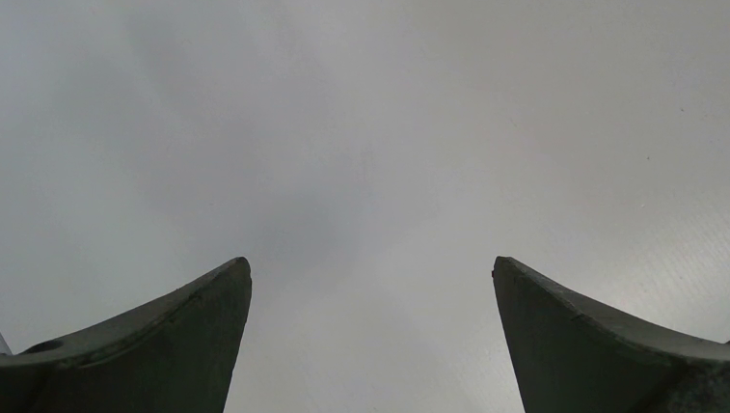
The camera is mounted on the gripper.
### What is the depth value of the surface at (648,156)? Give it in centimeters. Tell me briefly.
Estimated at 26.2 centimetres.

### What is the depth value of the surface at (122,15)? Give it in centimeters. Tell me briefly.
Estimated at 31.7 centimetres.

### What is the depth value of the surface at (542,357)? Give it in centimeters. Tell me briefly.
Estimated at 10.5 centimetres.

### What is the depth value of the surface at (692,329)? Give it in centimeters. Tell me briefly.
Estimated at 25.2 centimetres.

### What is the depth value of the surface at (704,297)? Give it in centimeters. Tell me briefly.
Estimated at 25.2 centimetres.

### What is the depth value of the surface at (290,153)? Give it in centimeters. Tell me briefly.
Estimated at 29.3 centimetres.

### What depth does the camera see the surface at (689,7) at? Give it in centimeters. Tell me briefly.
26.6 centimetres from the camera.

